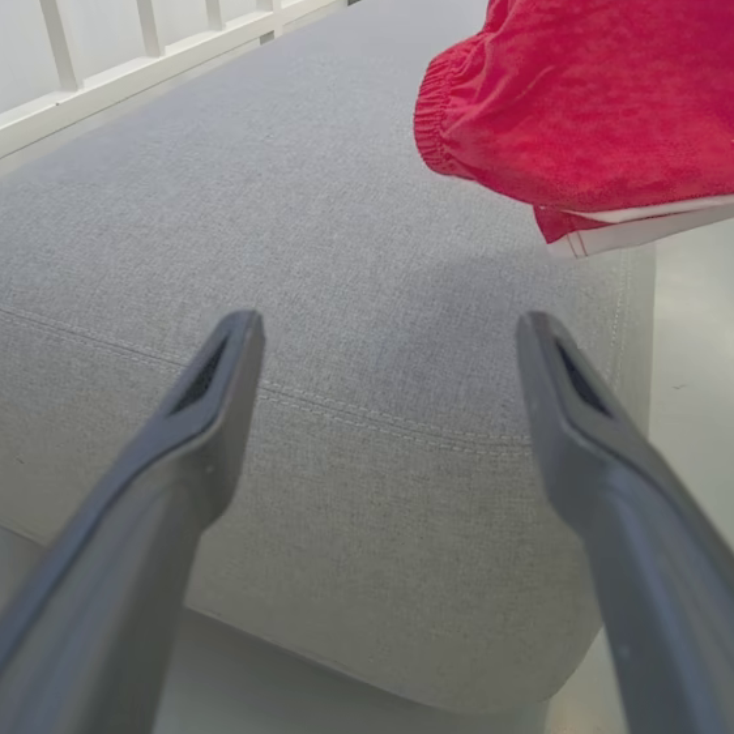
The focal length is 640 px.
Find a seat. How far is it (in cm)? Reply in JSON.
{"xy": [265, 238], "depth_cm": 42.2}
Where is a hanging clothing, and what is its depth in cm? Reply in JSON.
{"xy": [643, 56], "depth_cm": 21.1}
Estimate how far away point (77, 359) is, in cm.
38.2
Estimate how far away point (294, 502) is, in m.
0.349
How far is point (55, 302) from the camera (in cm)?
39.7
